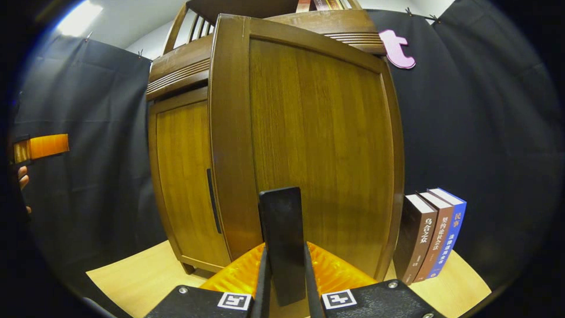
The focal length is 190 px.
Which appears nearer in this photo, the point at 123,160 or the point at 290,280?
the point at 290,280

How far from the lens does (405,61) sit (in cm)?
72.2

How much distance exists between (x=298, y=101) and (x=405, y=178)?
816 millimetres

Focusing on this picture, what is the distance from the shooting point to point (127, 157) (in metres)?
0.867

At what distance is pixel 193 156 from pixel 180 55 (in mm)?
306

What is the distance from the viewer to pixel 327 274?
0.096 meters

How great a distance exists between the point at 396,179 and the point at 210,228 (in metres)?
0.437

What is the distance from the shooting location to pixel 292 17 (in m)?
0.291

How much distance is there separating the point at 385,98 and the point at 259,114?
0.230 meters

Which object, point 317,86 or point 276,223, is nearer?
point 276,223

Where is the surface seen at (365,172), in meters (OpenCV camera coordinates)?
(0.118, 0.022, 0.250)

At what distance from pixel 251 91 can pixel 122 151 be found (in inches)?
45.94

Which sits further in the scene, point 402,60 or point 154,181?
point 402,60

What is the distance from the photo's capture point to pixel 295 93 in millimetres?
193

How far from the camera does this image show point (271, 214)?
5.40 inches

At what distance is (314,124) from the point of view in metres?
0.207

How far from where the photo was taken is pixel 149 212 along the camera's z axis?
3.012ft

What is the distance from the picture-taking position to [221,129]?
0.154 m

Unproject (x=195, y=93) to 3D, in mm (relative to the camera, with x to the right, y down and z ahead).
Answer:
(-207, -176, 391)

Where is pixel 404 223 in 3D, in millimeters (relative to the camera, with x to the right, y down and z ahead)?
(371, 224, 455)

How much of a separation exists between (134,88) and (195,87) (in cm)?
103.2

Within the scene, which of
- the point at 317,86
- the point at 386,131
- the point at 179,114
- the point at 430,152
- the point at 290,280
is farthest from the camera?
the point at 430,152

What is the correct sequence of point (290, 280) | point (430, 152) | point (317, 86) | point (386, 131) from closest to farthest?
point (290, 280), point (317, 86), point (386, 131), point (430, 152)
